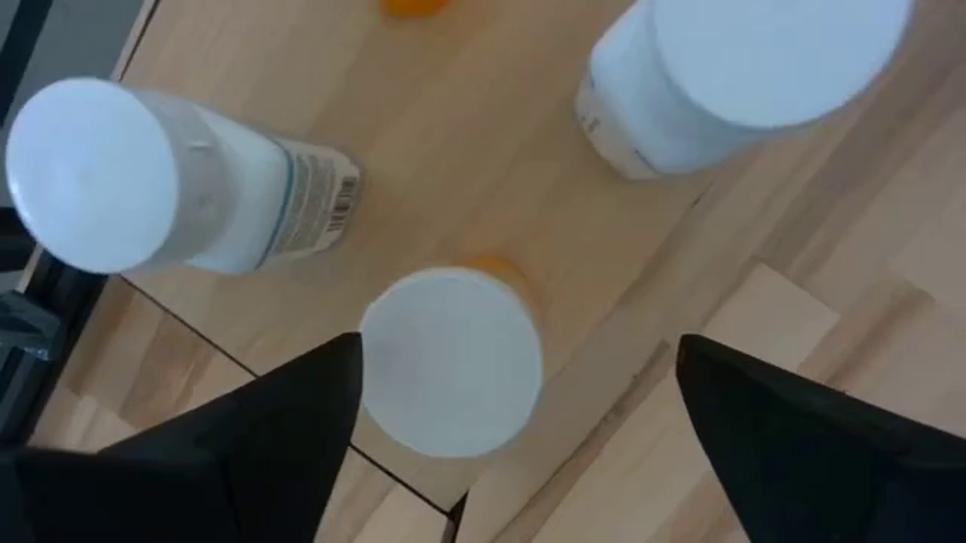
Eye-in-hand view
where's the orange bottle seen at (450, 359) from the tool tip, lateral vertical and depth Left by 1.8 cm, up by 0.1 cm, back by 0.1 cm.
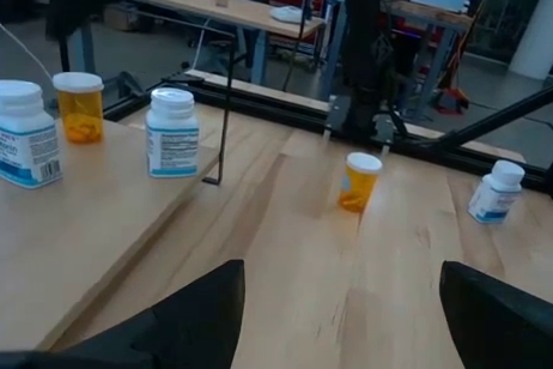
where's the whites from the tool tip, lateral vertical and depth Left by 25.0 cm, up by 2.5 cm, forward by 21.9 cm.
